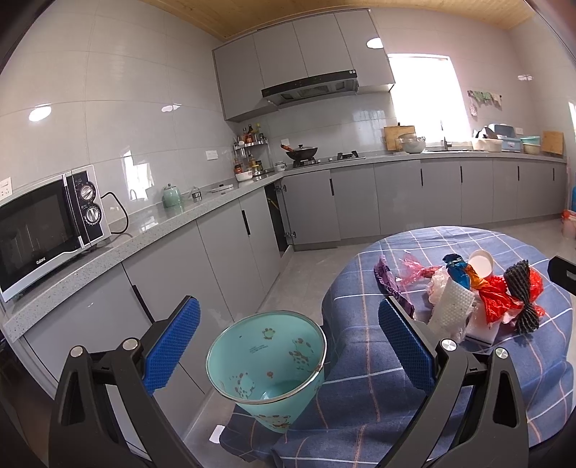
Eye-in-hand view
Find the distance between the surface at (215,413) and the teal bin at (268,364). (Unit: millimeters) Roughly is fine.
557 millimeters
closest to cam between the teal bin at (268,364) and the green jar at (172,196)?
The teal bin
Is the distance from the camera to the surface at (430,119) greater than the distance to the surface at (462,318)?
Yes
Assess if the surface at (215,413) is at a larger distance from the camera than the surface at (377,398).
Yes
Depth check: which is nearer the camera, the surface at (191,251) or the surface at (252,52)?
The surface at (191,251)
